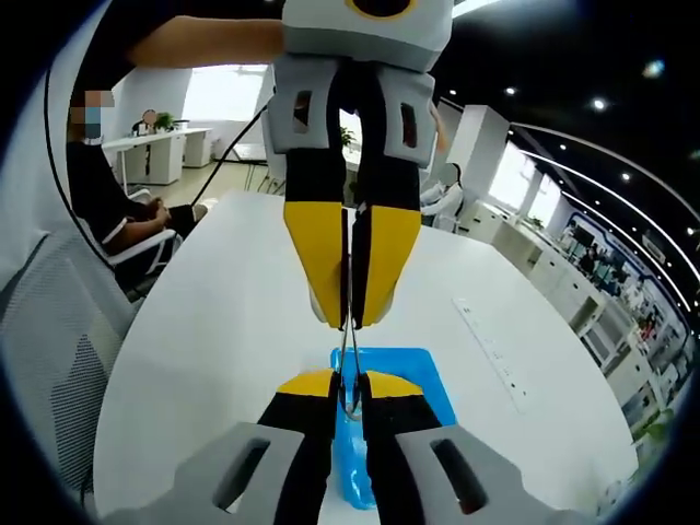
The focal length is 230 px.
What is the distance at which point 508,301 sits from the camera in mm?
563

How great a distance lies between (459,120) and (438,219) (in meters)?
3.52

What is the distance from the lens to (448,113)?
377.8 centimetres

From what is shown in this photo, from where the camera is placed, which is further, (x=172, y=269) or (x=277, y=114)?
(x=172, y=269)

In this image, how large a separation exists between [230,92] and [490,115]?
489.9 centimetres

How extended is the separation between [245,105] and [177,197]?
2.47m

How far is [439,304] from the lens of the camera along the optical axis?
44.8cm

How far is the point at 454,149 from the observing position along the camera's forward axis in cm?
385.6

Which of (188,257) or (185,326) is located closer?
(185,326)

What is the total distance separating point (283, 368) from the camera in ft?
0.80

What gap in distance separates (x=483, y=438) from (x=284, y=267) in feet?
1.39

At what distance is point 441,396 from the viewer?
8.29 inches

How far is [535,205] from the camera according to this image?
4.43 metres

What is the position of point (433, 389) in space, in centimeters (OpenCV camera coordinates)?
(9.2, 13.9, 22.4)

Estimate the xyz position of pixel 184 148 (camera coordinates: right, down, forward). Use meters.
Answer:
(-2.953, -2.091, 2.845)

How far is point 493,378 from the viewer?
30.4cm

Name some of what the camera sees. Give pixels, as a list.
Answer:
- thin metal tweezers [349,350]

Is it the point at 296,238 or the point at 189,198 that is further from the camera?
the point at 189,198
